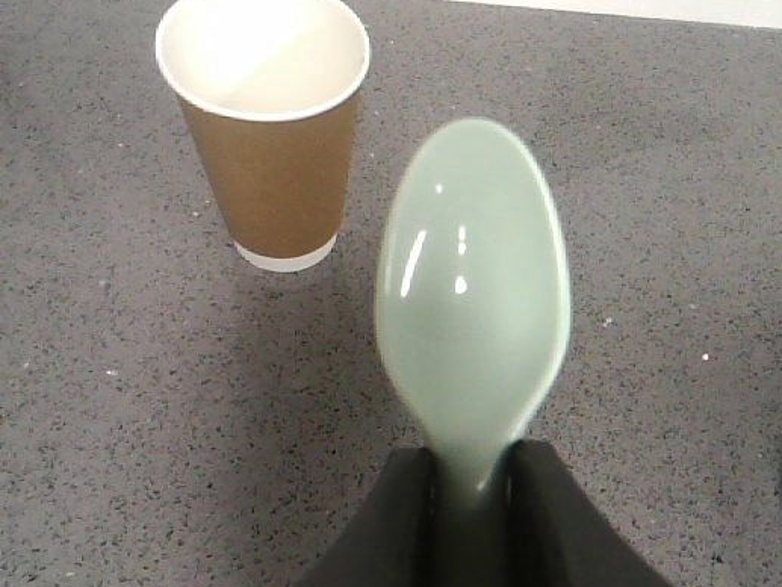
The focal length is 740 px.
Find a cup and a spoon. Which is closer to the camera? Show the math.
Cup: pixel (263, 56), depth ≈ 35.9 cm
Spoon: pixel (472, 310), depth ≈ 12.3 cm
Depths: 12.3 < 35.9
Answer: spoon
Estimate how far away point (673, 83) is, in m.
0.546
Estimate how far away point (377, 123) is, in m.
0.486
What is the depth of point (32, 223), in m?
0.413
